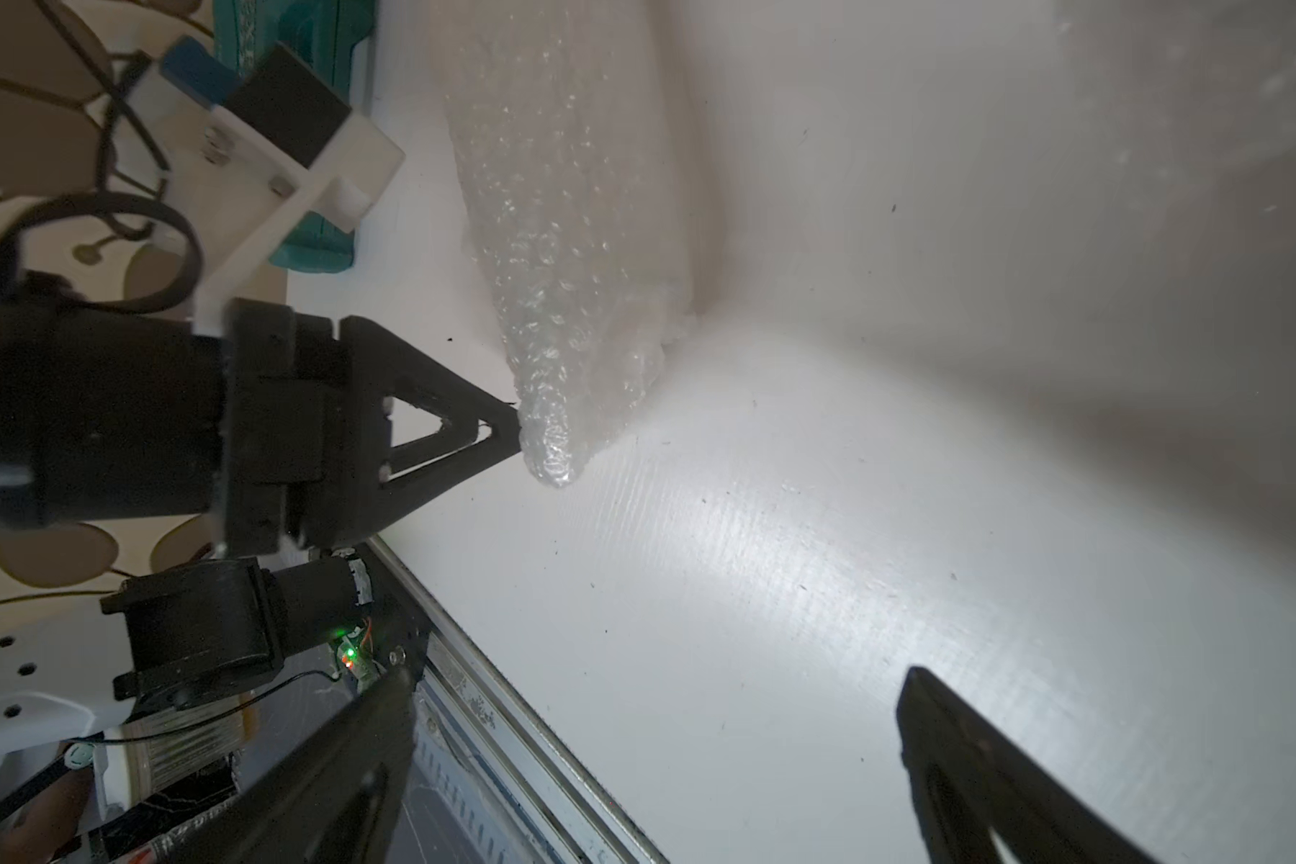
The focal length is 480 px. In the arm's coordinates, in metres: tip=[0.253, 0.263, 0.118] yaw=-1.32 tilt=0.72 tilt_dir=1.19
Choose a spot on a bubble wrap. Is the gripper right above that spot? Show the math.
Bubble wrap: pixel (547, 73)
Spot straight below the gripper: (813, 552)
Error right in the image ≈ -0.066 m
Error up in the image ≈ 0.152 m
Image right, in the arm's axes = (cos(yaw), sin(yaw)) = (cos(-1.32), sin(-1.32)) = (0.248, -0.969)
Image up, in the arm's axes = (-sin(yaw), cos(yaw)) = (0.969, 0.248)
Move = error right * image right + error up * image up = -0.066 * (0.248, -0.969) + 0.152 * (0.969, 0.248) = (0.131, 0.102) m
Target = tip + move = (0.253, 0.263) + (0.131, 0.102) = (0.384, 0.365) m
Length of the move = sqrt(0.131^2 + 0.102^2) = 0.166 m
Lined up (within 0.02 m)? 0.166 >= 0.02, so no
